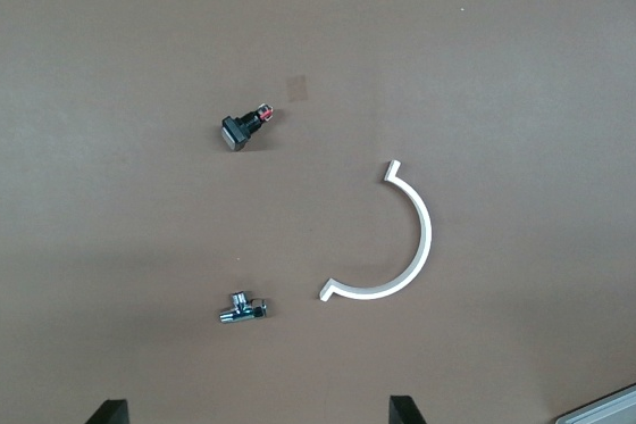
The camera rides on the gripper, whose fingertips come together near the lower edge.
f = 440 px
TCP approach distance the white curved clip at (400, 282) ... 39.2 centimetres
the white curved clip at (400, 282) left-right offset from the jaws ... 15.1 centimetres right
